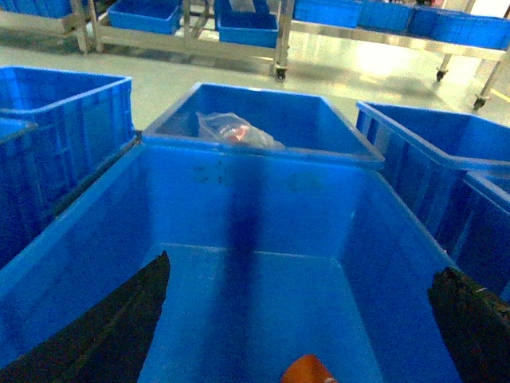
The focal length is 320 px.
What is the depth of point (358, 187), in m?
0.443
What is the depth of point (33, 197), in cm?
44.8
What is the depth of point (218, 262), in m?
0.467
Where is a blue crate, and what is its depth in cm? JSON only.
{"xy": [280, 246], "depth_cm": 48.9}
